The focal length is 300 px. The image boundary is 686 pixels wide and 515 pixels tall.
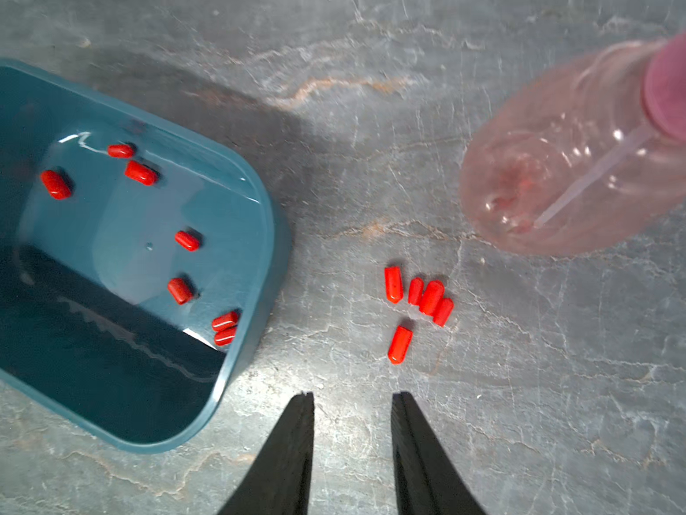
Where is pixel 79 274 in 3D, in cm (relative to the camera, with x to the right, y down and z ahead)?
(-21.3, 1.3, 24.7)

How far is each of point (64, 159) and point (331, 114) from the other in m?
0.228

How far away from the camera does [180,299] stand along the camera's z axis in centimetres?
22.3

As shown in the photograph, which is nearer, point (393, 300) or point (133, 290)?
point (393, 300)

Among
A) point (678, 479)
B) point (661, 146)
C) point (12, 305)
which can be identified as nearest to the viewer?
point (661, 146)

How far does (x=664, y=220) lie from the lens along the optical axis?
18.4cm

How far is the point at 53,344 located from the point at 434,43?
1.098 ft

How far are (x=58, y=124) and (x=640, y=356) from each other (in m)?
0.451

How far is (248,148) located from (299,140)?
0.134 feet

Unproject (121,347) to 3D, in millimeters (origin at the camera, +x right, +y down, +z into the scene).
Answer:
(-167, 63, 232)

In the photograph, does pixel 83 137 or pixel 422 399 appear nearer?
pixel 422 399

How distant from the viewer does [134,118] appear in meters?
0.173

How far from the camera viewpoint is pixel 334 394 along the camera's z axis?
0.216 meters

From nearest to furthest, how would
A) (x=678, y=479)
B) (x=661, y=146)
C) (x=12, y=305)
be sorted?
(x=661, y=146), (x=678, y=479), (x=12, y=305)

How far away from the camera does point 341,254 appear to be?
0.217m

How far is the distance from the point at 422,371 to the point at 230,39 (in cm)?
27.8

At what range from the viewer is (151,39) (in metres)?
0.246

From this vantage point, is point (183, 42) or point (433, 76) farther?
point (183, 42)

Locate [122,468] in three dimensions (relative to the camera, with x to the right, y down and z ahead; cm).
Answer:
(-17.1, 15.2, 24.1)

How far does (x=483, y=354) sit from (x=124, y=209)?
0.291m

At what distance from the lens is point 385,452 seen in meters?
0.209

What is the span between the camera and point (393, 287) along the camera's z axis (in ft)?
0.660

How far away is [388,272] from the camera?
20.3 centimetres
